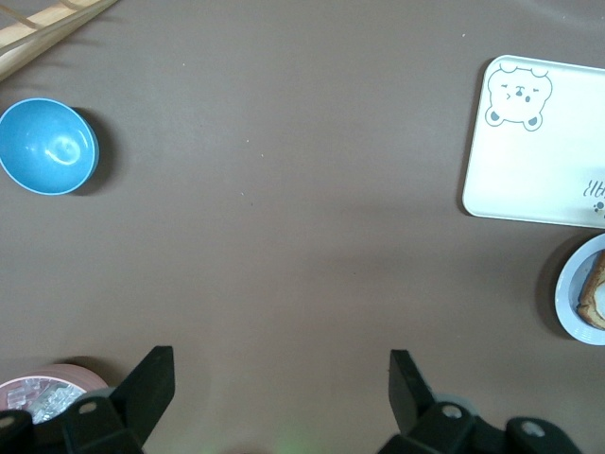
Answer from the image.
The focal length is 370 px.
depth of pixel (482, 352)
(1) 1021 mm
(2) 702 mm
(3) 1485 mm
2
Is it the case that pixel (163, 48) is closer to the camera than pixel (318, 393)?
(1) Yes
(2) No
1
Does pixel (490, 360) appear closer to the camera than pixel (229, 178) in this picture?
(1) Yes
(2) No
2
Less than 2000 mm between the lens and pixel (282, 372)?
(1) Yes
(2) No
1
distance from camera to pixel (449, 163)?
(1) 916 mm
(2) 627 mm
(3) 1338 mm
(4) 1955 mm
2
